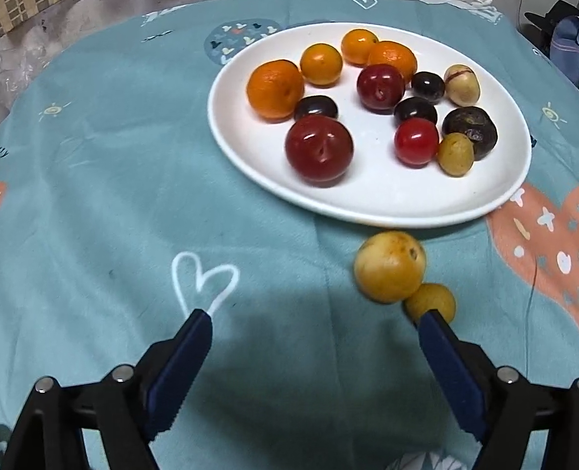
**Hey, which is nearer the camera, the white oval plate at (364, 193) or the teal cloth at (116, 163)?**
The white oval plate, I think.

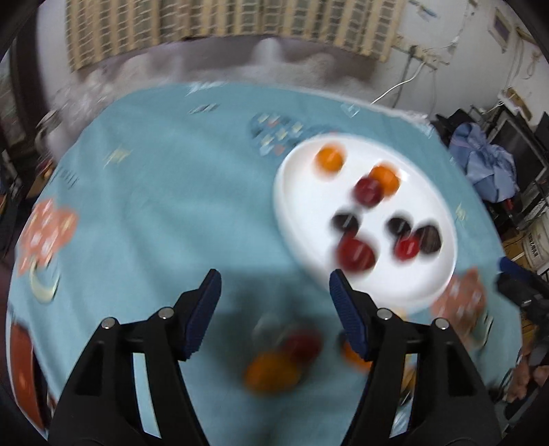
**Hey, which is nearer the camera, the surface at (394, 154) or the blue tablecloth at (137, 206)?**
The blue tablecloth at (137, 206), I think.

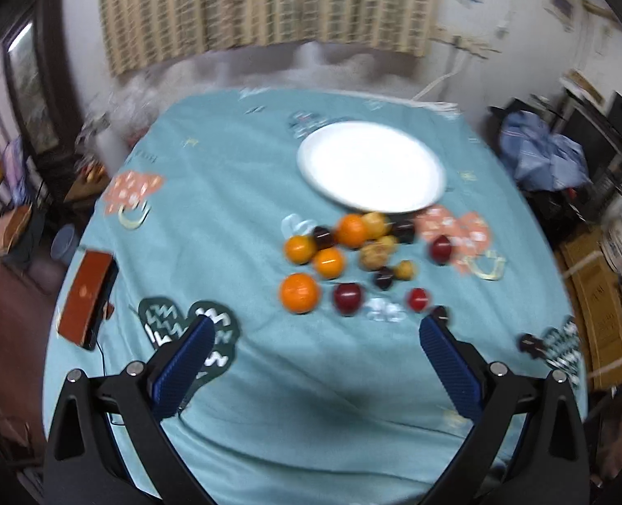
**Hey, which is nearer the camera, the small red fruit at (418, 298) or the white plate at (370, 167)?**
The small red fruit, I think.

